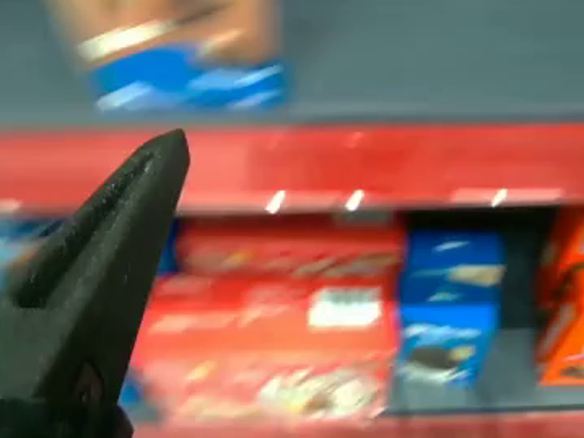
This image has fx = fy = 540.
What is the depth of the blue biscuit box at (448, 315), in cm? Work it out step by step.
True size ≈ 16.2 cm
Opposite edges: (443, 383), (456, 231)
Size in pixels = √((456 - 443)² + (383 - 231)²) = 153 px
Distance from the camera = focal length · true size / size in pixels = 540 · 16.2 / 153 = 57.2 cm
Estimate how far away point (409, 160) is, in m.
0.26
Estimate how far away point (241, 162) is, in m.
0.25
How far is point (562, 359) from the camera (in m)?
0.53
